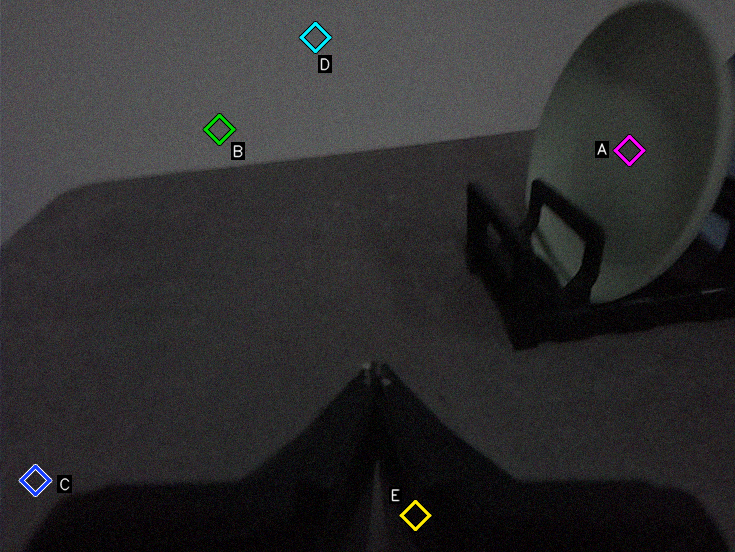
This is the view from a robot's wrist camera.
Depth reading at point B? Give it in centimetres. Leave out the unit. 71.9
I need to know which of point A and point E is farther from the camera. point A
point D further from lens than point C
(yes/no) Yes
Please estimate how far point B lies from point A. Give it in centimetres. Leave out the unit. 53.9
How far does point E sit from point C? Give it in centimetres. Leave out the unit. 29.2
